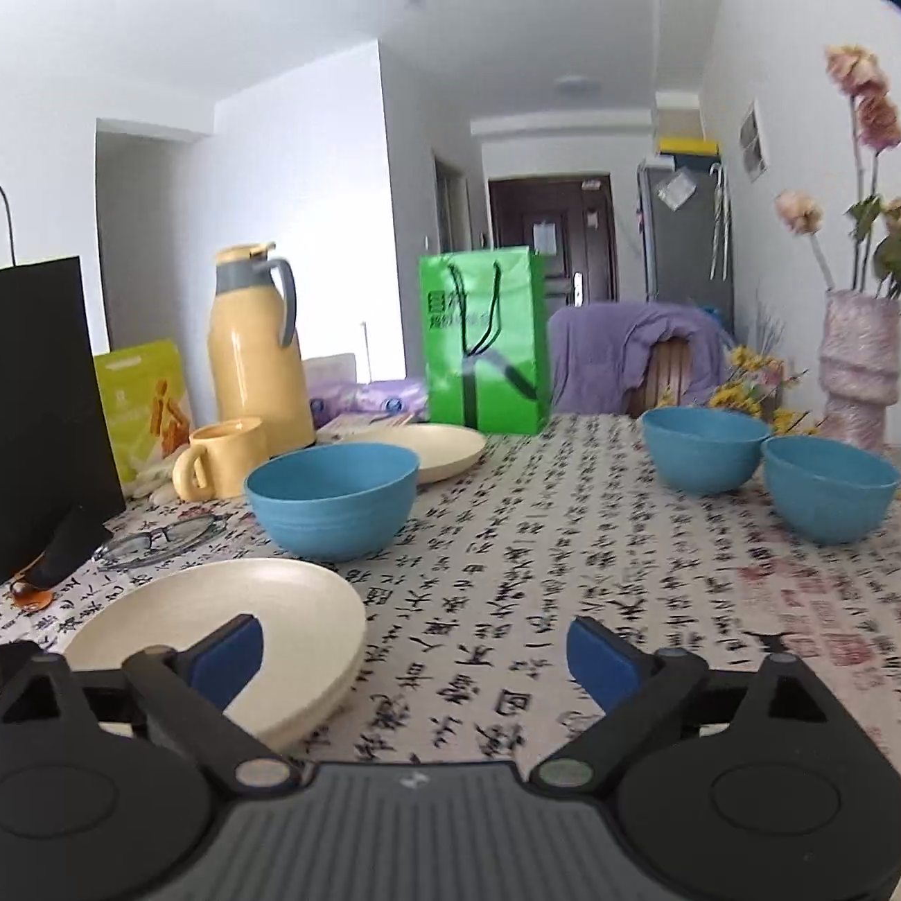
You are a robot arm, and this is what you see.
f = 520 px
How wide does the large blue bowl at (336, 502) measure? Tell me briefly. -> About 12.9 cm, judging by the image.
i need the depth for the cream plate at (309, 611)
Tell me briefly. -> About 33.6 cm.
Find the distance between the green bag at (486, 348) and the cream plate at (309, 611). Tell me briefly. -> About 53.4 cm, straight-line.
